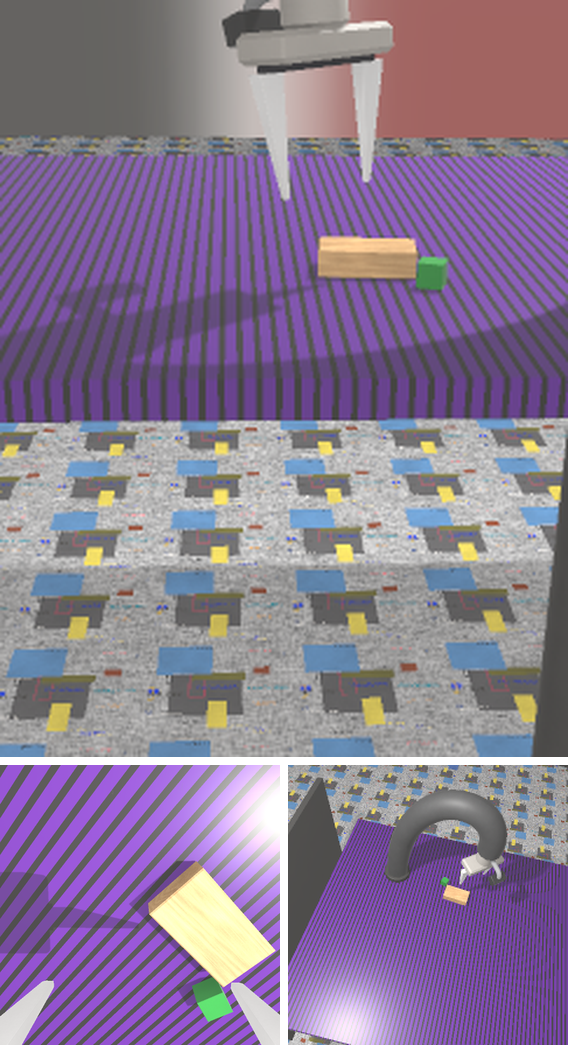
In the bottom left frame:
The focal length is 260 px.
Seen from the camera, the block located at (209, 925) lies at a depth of 0.178 meters.
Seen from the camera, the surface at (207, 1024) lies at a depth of 0.239 meters.
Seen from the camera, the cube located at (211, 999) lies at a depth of 0.202 meters.
